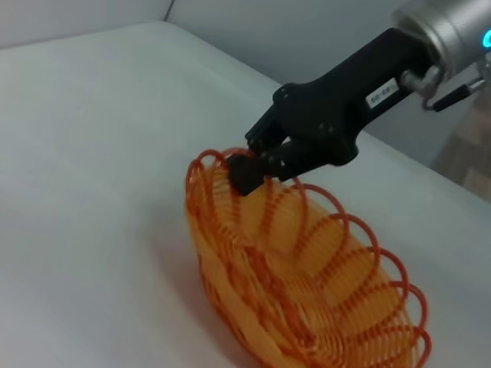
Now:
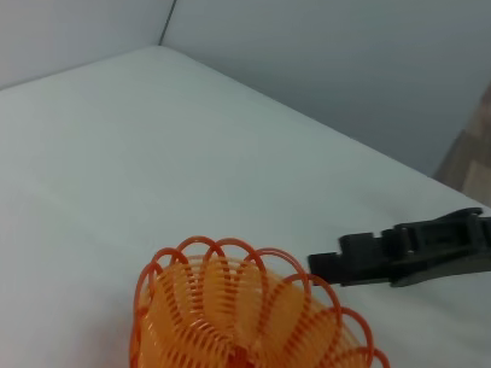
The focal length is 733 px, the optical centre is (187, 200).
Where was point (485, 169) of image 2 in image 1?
[482, 176]
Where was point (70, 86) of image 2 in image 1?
[75, 51]
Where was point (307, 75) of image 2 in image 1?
[310, 59]
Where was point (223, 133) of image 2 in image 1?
[225, 107]
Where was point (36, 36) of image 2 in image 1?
out of view
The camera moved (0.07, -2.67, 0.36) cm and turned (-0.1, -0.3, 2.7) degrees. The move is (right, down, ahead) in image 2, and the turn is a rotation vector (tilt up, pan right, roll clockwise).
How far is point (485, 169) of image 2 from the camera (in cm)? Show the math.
Match in image 1: (482, 176)
Lens distortion: small
Without the rotation = (482, 176) rotated by (0.1, 0.3, -2.7) degrees = (485, 161)
Disparity in y = 161 - 169 = -8 px, too small to triangulate
Estimated depth: about 245.4 cm
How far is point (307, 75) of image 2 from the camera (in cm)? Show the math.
Match in image 1: (310, 59)
Lens distortion: small
Without the rotation = (310, 59) rotated by (0.1, 0.3, -2.7) degrees = (307, 52)
Disparity in y = 52 - 75 = -23 px
Pixels from centre = 52 - 200 = -148 px
Depth = (focal length * move down - pixels from centre * move ahead) / disparity = (733 * (-2.67) - (-148) * 0.36) / (-23) = (-1957.11 - (-53.28)) / (-23) = -1903.83 / (-23) = 82.8 cm
